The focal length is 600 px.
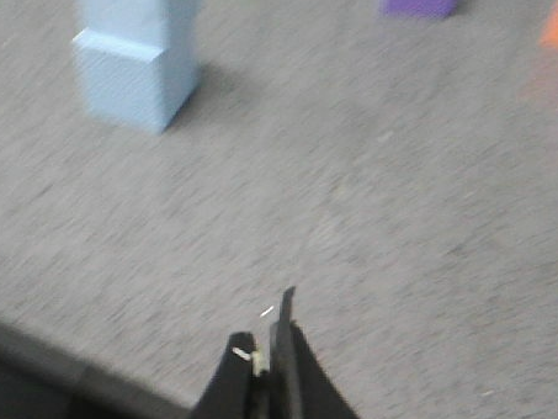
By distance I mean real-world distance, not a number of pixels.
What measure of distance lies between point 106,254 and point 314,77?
233 mm

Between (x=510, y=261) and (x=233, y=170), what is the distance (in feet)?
0.593

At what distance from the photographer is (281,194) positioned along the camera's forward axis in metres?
0.393

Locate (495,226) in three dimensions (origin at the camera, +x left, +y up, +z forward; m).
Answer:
(-0.134, -0.010, 0.384)

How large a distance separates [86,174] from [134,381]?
155mm

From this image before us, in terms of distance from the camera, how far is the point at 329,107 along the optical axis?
462 millimetres

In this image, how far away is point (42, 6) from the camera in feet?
1.786

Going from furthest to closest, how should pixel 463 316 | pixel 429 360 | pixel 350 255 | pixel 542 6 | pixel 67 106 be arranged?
pixel 542 6, pixel 67 106, pixel 350 255, pixel 463 316, pixel 429 360

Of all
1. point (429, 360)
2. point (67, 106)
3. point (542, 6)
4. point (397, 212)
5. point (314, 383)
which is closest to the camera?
point (314, 383)

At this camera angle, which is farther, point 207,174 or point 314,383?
point 207,174

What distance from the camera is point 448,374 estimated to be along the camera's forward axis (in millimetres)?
308

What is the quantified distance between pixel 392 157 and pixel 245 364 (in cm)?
34.4

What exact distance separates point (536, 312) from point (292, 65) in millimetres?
270

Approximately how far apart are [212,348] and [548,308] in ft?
0.608

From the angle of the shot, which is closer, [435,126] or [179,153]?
[179,153]

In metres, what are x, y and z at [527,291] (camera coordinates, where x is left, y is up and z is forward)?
(-0.140, -0.046, 0.349)

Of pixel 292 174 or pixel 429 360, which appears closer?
pixel 429 360

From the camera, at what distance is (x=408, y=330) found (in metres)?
0.325

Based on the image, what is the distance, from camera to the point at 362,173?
412 mm

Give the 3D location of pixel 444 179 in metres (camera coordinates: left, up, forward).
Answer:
(-0.110, 0.020, 0.412)

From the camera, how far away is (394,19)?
0.560 m

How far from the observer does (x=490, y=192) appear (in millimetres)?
404

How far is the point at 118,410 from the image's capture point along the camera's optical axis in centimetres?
33.4
